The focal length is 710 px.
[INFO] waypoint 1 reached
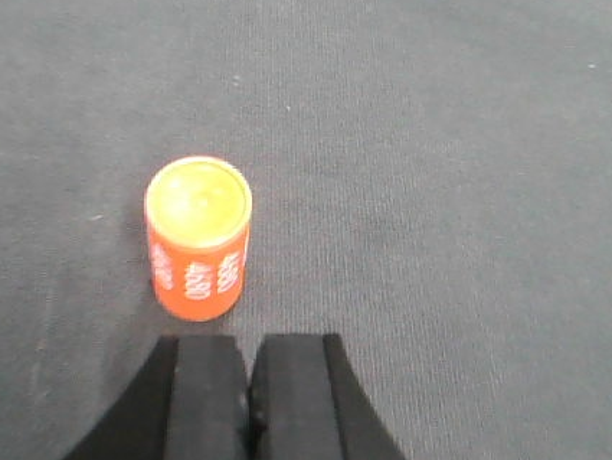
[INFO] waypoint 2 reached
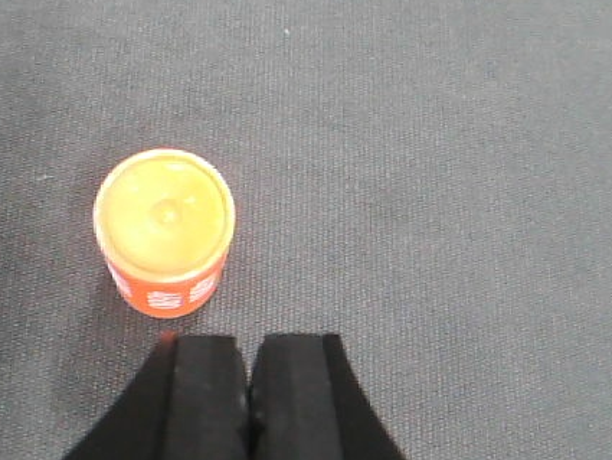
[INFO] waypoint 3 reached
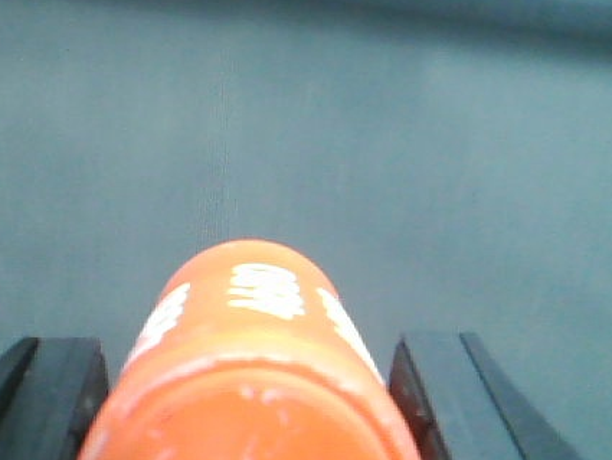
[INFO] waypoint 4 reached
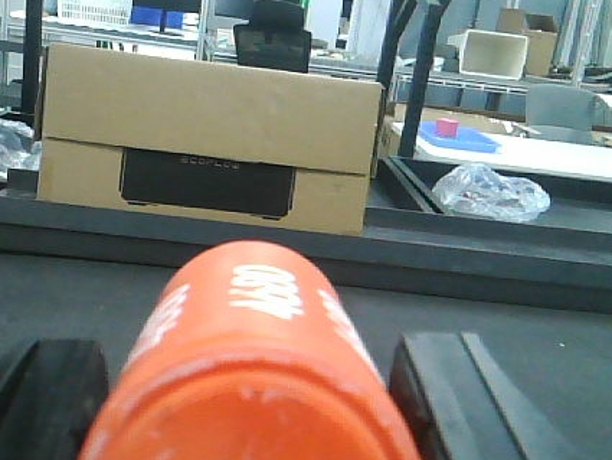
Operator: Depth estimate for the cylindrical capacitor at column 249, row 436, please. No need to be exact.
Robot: Estimated at 85 mm.
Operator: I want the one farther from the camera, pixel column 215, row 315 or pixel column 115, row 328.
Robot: Pixel column 115, row 328 lies farther out.
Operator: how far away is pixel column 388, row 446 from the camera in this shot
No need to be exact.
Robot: Somewhere near 85 mm.
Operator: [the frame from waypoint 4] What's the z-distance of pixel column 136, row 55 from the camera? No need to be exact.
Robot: Roughly 898 mm from the viewpoint.
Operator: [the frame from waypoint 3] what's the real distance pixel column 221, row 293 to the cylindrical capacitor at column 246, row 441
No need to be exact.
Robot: Close to 37 mm.
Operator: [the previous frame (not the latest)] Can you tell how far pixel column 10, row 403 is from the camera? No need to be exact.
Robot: 94 mm, roughly.
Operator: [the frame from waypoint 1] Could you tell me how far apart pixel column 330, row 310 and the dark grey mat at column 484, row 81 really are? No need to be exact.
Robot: I'd say 189 mm.
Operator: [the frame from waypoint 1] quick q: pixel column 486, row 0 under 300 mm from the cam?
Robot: No.
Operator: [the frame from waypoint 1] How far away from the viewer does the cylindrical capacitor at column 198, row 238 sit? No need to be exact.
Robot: Roughly 291 mm from the viewpoint.
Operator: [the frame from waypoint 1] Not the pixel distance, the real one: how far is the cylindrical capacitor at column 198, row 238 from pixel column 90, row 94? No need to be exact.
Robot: roughly 173 mm
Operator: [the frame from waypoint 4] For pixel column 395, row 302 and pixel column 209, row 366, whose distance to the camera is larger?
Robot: Pixel column 395, row 302 is further away.
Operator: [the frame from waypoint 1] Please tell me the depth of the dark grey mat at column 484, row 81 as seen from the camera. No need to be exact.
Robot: The camera is 454 mm from the dark grey mat at column 484, row 81.
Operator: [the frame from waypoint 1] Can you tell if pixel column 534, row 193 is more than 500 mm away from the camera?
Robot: No.
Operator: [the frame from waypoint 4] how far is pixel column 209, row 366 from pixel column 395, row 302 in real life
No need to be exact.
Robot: They're about 941 mm apart.
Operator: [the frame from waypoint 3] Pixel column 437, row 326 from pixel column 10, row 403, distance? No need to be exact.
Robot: The distance is about 402 mm.
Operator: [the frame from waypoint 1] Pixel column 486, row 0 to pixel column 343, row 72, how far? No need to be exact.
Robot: Approximately 124 mm.
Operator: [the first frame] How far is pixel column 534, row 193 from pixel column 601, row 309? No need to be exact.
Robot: ~71 mm
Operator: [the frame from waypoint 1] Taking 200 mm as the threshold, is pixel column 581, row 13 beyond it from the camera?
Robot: Yes.
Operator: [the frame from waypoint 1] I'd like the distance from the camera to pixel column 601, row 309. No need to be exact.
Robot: I'd estimate 384 mm.
